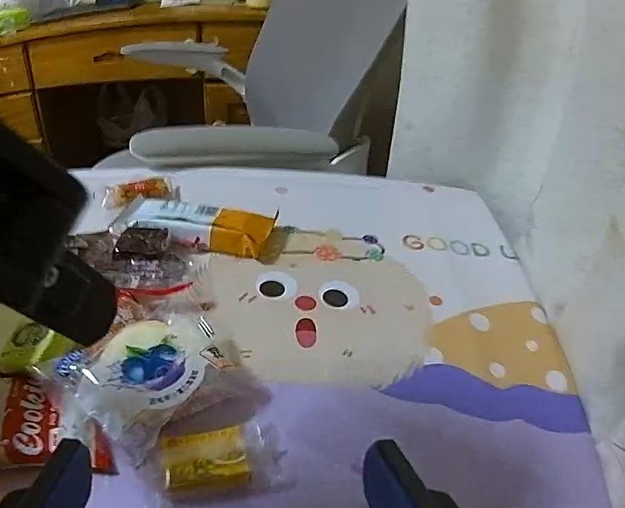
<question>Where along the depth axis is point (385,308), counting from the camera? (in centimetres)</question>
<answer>I'd say 32.3 centimetres.</answer>
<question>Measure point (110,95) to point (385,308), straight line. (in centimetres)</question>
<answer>Straight line: 152.2 centimetres.</answer>
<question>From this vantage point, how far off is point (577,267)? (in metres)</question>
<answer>About 0.294 metres from the camera.</answer>
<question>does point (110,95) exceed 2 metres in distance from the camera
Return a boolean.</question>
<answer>false</answer>
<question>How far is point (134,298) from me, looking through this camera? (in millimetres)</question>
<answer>Estimated at 277 millimetres.</answer>
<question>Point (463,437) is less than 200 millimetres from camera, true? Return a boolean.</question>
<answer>false</answer>
